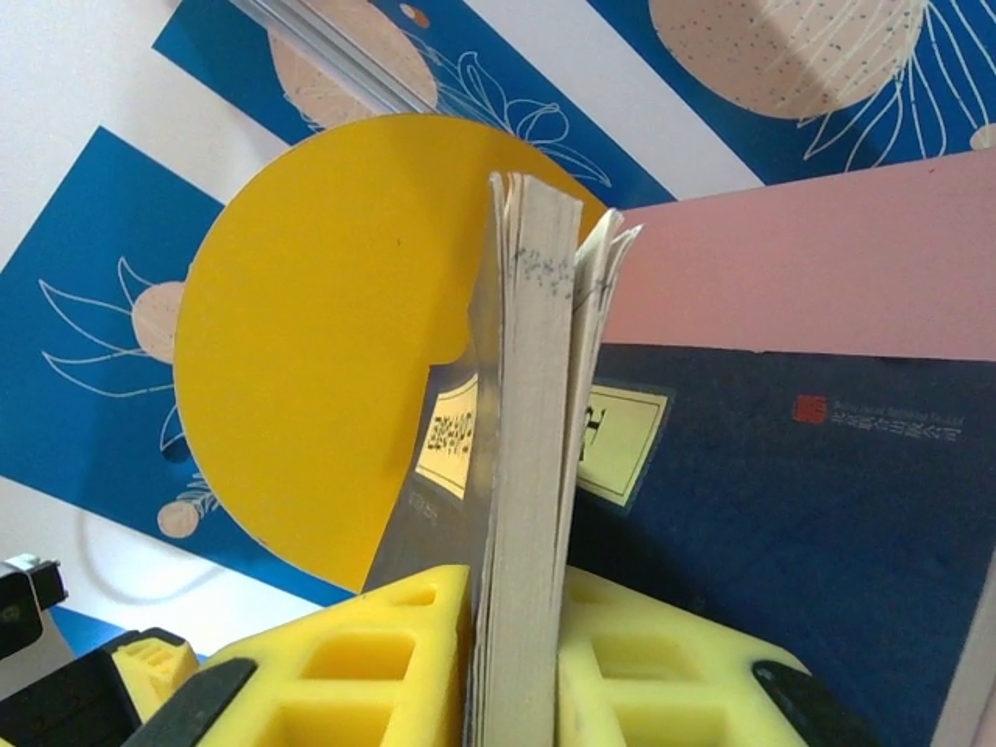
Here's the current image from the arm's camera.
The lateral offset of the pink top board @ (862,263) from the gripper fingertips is 8.5 centimetres right.
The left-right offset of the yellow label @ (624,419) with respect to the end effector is 3.0 centimetres right.
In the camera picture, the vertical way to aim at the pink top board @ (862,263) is up.
